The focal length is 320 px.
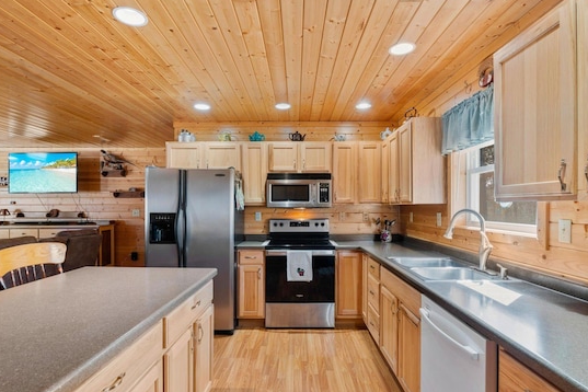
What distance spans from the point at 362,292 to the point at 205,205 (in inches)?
75.3

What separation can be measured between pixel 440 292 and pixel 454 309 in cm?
19

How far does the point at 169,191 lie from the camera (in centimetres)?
327

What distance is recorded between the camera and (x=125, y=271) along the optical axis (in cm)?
187

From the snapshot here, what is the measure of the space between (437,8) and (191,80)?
1992 millimetres

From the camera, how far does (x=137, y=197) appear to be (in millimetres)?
5976

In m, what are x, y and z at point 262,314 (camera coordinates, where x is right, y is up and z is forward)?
(-0.35, -1.30, 3.38)

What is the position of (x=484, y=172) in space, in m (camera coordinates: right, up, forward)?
(1.49, 0.18, 2.53)

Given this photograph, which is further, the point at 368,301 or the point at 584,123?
the point at 368,301

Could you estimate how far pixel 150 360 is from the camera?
47.1 inches

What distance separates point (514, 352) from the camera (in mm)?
1017

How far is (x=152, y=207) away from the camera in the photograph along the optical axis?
3258mm

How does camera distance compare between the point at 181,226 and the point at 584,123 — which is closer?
the point at 584,123

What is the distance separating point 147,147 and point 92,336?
5753 mm

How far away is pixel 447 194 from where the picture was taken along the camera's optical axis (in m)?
2.83

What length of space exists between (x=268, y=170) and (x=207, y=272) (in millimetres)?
1990

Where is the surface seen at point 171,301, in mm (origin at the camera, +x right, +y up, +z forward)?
(-535, -461, 1337)

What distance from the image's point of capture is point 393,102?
11.5ft

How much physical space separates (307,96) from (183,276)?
2.23 metres

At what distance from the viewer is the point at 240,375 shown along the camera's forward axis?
8.09ft

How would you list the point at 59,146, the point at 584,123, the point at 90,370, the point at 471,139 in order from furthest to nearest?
the point at 59,146 → the point at 471,139 → the point at 584,123 → the point at 90,370

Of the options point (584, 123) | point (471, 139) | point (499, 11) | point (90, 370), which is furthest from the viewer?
point (471, 139)

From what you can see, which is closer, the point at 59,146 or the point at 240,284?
the point at 240,284
